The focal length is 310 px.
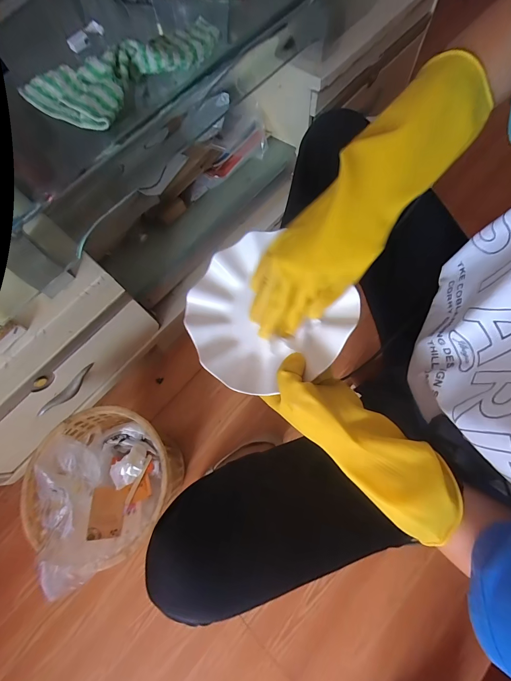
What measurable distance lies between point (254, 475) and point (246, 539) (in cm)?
6.9

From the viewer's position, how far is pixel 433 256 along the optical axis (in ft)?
1.469

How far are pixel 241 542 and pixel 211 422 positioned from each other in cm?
49.7

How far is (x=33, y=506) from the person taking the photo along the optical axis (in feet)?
1.781

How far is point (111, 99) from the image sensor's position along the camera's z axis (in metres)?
0.417

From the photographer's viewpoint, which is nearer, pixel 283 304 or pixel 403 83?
pixel 283 304

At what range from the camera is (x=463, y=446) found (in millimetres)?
296

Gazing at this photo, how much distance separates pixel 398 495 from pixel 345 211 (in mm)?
258

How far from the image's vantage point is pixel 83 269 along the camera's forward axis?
1.690 feet

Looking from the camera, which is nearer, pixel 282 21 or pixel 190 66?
pixel 190 66

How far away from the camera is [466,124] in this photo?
0.844 ft

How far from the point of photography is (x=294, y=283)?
0.959 ft

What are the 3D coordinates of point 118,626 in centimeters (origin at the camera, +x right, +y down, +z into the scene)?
(-30.0, 62.8, 67.0)

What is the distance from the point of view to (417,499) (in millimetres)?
275

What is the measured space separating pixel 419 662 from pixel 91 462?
2.434 feet

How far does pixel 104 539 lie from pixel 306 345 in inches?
20.13

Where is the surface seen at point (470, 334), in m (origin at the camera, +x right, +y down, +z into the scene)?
(0.218, -0.006, 0.310)

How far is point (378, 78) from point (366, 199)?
73.7 centimetres

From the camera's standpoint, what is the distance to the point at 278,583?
318mm

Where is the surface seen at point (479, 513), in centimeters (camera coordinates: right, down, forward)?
(20.3, 15.7, 27.7)

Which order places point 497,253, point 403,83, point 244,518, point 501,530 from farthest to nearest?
point 403,83 → point 244,518 → point 497,253 → point 501,530

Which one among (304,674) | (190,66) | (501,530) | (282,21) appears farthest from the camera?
(304,674)
